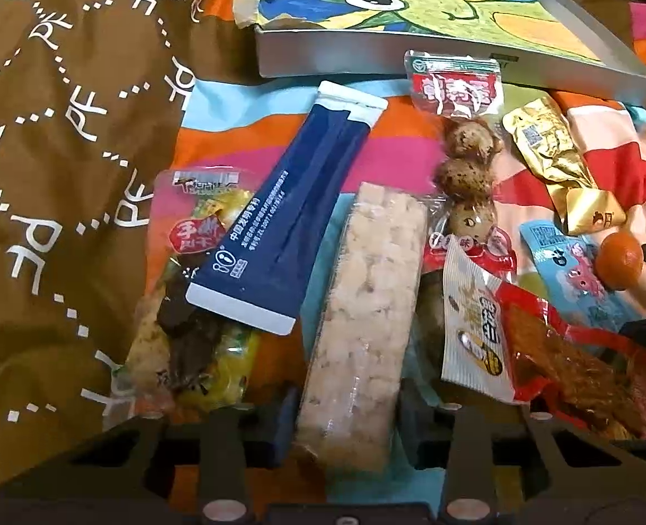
### Compare the depth of the shallow grey box at 369,58 and the tangerine at 619,261. Which is farther? Tell me briefly.
Probably the shallow grey box.

### camera-to-blue stick packet at 287,208 minus camera-to-yellowish snack bag at 192,347? (in millimetres) Tell me briefly.
About 35 mm further away.

### Determine whether the quail-egg packet at 464,158 or the brown quilt at 9,130 is closer to the camera. Tell me briefly.
The brown quilt is nearer the lens.

### What's the camera's distance to the surface at 383,101? (in millimetres) Tell me briefly.
The surface at 383,101 sits about 249 mm away.

### Quick one: depth of the gold packet at 558,163? (in millimetres) Tell me briefly.
I'd estimate 237 mm.

### How far do you reckon the shallow grey box at 369,58 is from the blue stick packet at 287,208? (in millimetres) Tell me briefly.
About 128 mm apart.

### Work out which of the pale rice-crisp bar at 361,308 and the light blue packet at 572,275 is closer to the camera. Tell me briefly.
The pale rice-crisp bar, I think.

